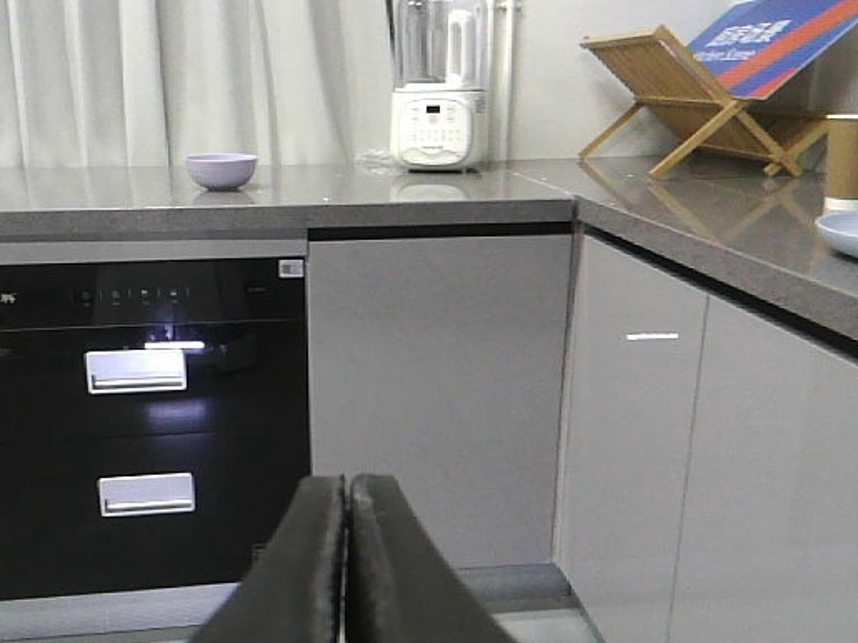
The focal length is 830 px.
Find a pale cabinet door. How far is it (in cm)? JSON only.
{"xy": [433, 392], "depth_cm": 148.3}
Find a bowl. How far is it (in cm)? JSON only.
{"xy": [224, 172], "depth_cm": 146.2}
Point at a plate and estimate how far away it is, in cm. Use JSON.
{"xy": [852, 235], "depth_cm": 87.7}
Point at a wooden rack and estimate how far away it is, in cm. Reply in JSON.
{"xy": [675, 100], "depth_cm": 170.2}
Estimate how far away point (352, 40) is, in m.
1.912
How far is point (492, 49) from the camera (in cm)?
190.0
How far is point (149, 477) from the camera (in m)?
1.483
